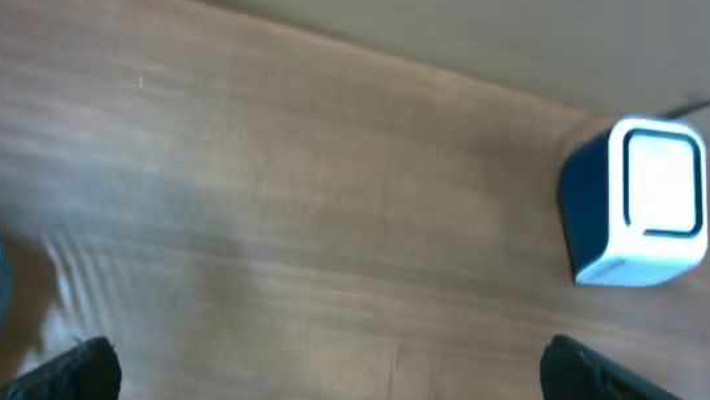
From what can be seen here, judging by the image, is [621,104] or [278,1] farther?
[621,104]

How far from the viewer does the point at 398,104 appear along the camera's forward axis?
0.42 metres

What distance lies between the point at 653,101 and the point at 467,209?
246mm

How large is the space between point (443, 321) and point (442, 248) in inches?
2.41

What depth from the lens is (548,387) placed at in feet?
0.31

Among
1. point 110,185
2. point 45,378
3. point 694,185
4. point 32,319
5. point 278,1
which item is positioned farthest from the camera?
point 278,1

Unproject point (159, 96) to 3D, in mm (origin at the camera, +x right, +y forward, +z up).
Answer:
(-171, 363, 90)

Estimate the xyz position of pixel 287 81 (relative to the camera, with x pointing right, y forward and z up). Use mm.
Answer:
(-64, 400, 111)

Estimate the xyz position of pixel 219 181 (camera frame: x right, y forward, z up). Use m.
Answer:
(-0.111, 0.341, 0.015)

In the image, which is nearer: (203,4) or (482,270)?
(482,270)

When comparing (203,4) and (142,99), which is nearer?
(142,99)

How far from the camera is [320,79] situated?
0.41 meters

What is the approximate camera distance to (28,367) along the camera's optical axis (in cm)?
25.7

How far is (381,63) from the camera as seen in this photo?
0.44m

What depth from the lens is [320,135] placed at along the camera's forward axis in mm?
383

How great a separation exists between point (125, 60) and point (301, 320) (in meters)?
0.28

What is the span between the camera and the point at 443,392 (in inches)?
12.22

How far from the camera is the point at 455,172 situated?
39.8cm

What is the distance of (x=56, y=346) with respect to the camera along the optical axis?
26.5 cm

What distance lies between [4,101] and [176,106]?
0.438 feet

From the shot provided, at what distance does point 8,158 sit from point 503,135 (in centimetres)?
43.2

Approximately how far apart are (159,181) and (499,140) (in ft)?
1.04

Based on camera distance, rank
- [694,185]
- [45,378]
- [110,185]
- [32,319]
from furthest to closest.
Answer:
[694,185]
[110,185]
[32,319]
[45,378]
